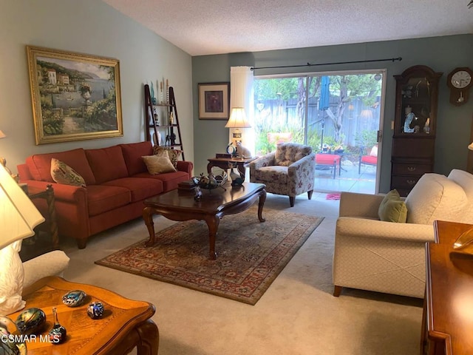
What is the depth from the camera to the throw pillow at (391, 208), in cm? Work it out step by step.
Edge pixels: (394, 189), (394, 222)
True size across the line of sight ~ 23.9 cm
Apparent size = 222 - 189 = 33 px
Focal length ~ 370 px
Distance from the camera = focal length * true size / apparent size = 370 * 23.9 / 33 = 268.0 cm
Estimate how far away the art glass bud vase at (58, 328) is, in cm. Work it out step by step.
Edge pixels: (56, 308), (56, 344)
True size across the line of sight ~ 13.2 cm
Apparent size = 344 - 308 = 36 px
Distance from the camera = focal length * true size / apparent size = 370 * 13.2 / 36 = 135.7 cm
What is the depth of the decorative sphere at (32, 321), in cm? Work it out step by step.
Edge pixels: (15, 321), (45, 321)
True size across the line of sight ~ 11.3 cm
Apparent size = 45 - 15 = 30 px
Distance from the camera = focal length * true size / apparent size = 370 * 11.3 / 30 = 139.4 cm
